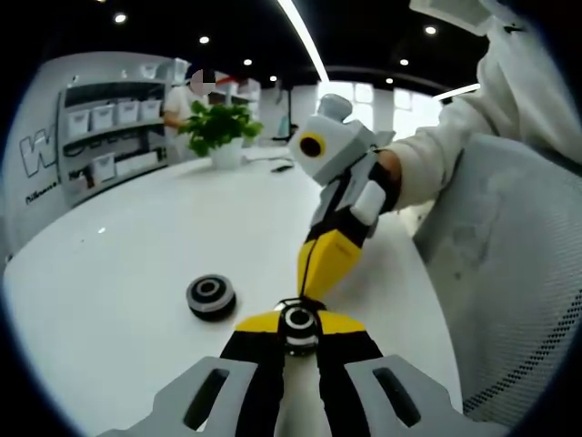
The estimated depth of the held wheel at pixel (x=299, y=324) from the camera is 4.6 in.
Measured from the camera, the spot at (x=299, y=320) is 4.7 in away.
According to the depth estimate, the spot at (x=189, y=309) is 5.4 in from the camera.
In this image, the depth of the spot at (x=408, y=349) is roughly 4.1 in.
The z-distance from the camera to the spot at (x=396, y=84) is 148.8 in.
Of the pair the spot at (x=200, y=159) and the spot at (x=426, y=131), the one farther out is the spot at (x=200, y=159).
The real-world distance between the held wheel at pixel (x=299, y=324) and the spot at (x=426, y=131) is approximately 11.5 in.
